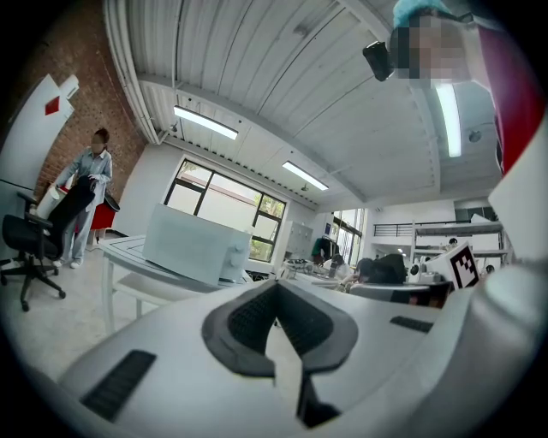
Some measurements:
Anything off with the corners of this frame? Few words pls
Dark fisheye vignetting

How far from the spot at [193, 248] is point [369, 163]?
9.4 feet.

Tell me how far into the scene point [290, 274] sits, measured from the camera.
4.8 feet.

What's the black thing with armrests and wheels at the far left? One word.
Chair

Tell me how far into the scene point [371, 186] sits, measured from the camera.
8.6 feet.

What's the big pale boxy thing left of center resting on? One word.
Table

